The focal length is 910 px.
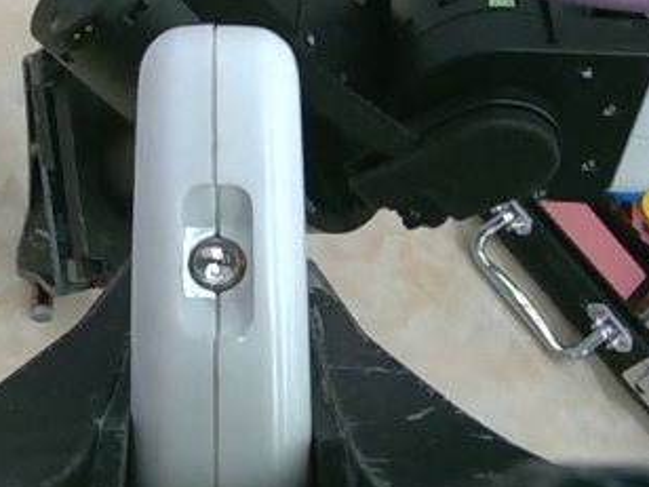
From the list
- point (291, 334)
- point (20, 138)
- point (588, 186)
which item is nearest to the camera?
point (291, 334)

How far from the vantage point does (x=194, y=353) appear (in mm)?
87

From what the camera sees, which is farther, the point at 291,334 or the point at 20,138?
the point at 20,138

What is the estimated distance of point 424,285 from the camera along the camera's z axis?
1.921 ft

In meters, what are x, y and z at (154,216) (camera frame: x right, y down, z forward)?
(-0.017, -0.003, 0.089)

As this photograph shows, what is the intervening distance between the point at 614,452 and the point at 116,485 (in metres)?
0.568

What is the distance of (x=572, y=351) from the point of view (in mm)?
610

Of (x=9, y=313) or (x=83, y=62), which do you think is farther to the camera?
(x=9, y=313)

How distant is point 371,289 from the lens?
56.1 centimetres

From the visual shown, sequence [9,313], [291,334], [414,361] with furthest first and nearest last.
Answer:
1. [414,361]
2. [9,313]
3. [291,334]

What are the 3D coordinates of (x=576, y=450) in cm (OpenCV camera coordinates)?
(15.0, 12.3, 58.3)

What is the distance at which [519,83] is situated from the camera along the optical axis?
9.57 inches

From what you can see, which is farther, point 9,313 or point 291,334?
point 9,313

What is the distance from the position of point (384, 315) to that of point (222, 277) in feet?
1.544

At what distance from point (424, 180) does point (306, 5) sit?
6.1 centimetres

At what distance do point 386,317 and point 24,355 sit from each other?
223 mm

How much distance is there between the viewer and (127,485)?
0.296 feet

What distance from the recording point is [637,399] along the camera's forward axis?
25.04 inches

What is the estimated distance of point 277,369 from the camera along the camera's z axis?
0.286 ft

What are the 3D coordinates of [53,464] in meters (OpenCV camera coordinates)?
(-0.021, 0.017, 0.071)

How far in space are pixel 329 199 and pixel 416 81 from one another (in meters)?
0.057

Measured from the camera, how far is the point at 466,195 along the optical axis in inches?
10.25

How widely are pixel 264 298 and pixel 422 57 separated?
172mm
